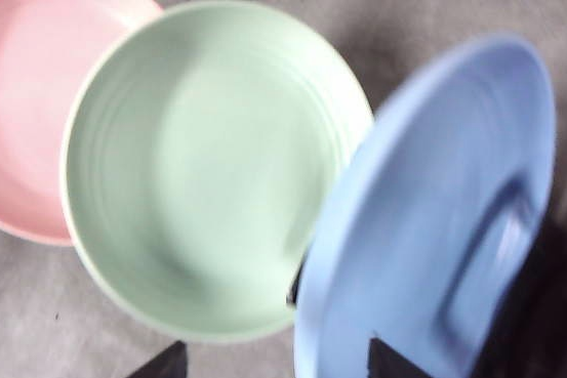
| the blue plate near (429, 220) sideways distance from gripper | right: 73 mm |
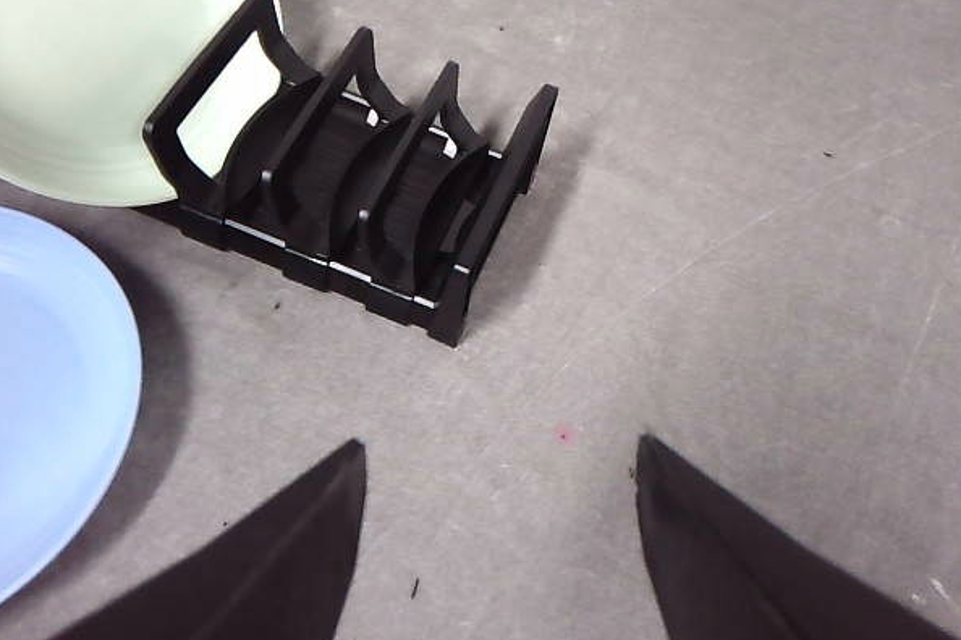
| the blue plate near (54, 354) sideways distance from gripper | left: 209 mm |
